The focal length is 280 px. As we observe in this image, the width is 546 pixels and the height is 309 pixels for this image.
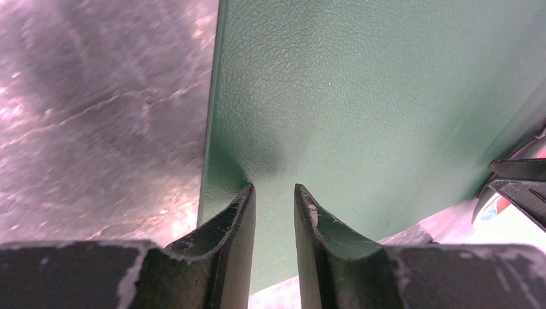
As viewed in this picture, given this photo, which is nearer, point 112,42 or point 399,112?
point 112,42

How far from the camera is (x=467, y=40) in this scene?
7.02 inches

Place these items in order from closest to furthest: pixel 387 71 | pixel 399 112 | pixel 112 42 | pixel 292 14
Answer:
pixel 112 42 < pixel 292 14 < pixel 387 71 < pixel 399 112

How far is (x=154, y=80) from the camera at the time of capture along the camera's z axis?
94mm

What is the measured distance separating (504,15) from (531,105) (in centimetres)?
20.0

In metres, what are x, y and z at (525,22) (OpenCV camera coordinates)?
(0.179, -0.096, 0.199)

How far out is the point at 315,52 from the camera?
124 millimetres

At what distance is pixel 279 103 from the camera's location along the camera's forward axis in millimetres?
131

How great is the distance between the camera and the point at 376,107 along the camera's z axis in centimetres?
17.2

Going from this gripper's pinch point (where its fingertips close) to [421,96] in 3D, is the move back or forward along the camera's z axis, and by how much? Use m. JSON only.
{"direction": "forward", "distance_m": 0.041}

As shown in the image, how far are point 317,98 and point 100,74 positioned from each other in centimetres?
9.4

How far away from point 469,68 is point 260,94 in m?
0.171

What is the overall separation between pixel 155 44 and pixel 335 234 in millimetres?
81

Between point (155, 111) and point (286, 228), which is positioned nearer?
point (155, 111)

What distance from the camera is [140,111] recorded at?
98 mm

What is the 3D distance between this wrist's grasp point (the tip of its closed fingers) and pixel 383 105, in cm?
8.8

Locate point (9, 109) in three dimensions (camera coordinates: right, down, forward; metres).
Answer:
(-0.077, -0.013, 0.079)

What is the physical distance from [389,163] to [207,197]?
0.152 metres

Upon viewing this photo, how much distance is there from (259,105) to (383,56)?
0.076m

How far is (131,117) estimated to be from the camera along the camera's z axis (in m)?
0.097

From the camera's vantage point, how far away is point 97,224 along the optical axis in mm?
117

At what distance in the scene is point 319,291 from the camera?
0.066 m

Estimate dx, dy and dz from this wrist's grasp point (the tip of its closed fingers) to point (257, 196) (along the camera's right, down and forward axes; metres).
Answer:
(-0.010, 0.005, 0.011)

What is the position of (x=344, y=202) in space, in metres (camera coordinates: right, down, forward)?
(0.054, 0.038, 0.225)

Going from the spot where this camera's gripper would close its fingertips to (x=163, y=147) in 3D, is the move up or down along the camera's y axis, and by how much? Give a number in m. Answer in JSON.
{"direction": "up", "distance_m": 0.022}

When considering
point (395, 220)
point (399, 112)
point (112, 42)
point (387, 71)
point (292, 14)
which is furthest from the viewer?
point (395, 220)

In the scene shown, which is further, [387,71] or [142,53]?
[387,71]
